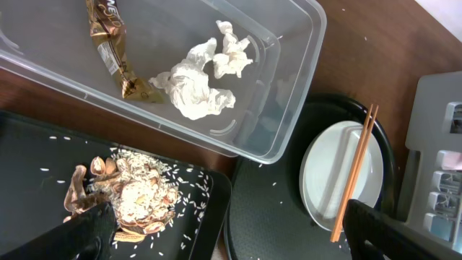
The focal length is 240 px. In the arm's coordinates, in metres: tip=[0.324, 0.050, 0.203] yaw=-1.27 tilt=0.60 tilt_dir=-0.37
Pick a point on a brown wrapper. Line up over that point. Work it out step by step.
Brown wrapper: pixel (108, 32)
Going straight down, the gripper lands at: (163, 157)
Gap right in the picture ≈ -0.060 m
Gap up in the picture ≈ 0.131 m
Picture right, in the arm's axes = (cos(yaw), sin(yaw)) = (cos(-1.27), sin(-1.27)) = (0.296, -0.955)
Picture up, in the arm's axes = (-sin(yaw), cos(yaw)) = (0.955, 0.296)
Move = gap right × picture right + gap up × picture up = -0.060 × (0.296, -0.955) + 0.131 × (0.955, 0.296) = (0.107, 0.096) m
Goal = tip + move = (0.324, 0.050) + (0.107, 0.096) = (0.431, 0.146) m
Distance to move = √(0.107² + 0.096²) = 0.144 m
Lined up to begin with (within 0.02 m)? 0.144 ≥ 0.02, so no
